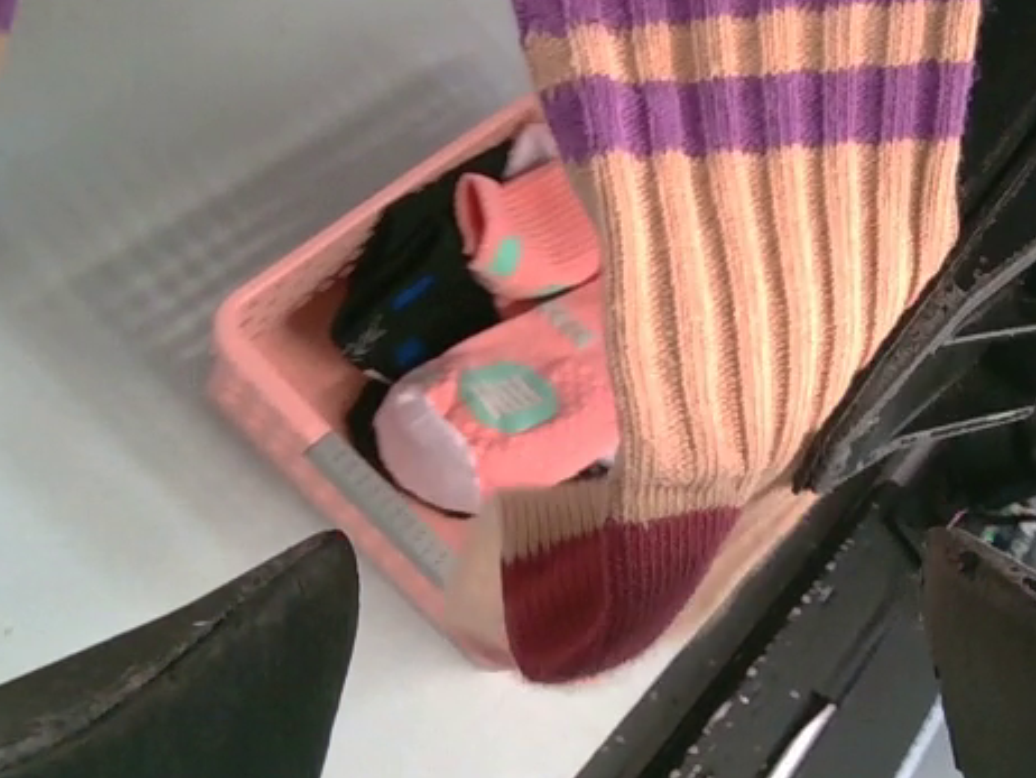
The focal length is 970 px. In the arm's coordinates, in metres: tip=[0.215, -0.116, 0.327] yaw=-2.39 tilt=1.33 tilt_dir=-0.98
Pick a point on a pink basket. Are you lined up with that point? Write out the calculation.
Pink basket: pixel (288, 389)
Spot straight below the gripper: (575, 579)
Error right in the image ~ -0.015 m
Error up in the image ~ 0.123 m
Image right, in the arm's axes = (cos(yaw), sin(yaw)) = (cos(-2.39), sin(-2.39)) = (-0.731, -0.683)
Image up, in the arm's axes = (-sin(yaw), cos(yaw)) = (0.683, -0.731)
Move = error right * image right + error up * image up = -0.015 * (-0.731, -0.683) + 0.123 * (0.683, -0.731) = (0.095, -0.080) m
Goal = tip + move = (0.215, -0.116) + (0.095, -0.080) = (0.310, -0.196) m
Length of the move = sqrt(0.095**2 + (-0.080)**2) = 0.124 m
Lined up (within 0.02 m)? 0.124 >= 0.02, so no
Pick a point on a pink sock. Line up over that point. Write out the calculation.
Pink sock: pixel (532, 243)
Spot straight below the gripper: (575, 579)
Error right in the image ~ 0.096 m (measured parallel to the ground, though from here the point appears left of the landing spot)
Error up in the image ~ 0.242 m
Image right, in the arm's axes = (cos(yaw), sin(yaw)) = (cos(-2.39), sin(-2.39)) = (-0.731, -0.683)
Image up, in the arm's axes = (-sin(yaw), cos(yaw)) = (0.683, -0.731)
Move = error right * image right + error up * image up = 0.096 * (-0.731, -0.683) + 0.242 * (0.683, -0.731) = (0.095, -0.242) m
Goal = tip + move = (0.215, -0.116) + (0.095, -0.242) = (0.310, -0.358) m
Length of the move = sqrt(0.095**2 + (-0.242)**2) = 0.260 m
Lined up before the move (within 0.02 m)? 0.260 >= 0.02, so no
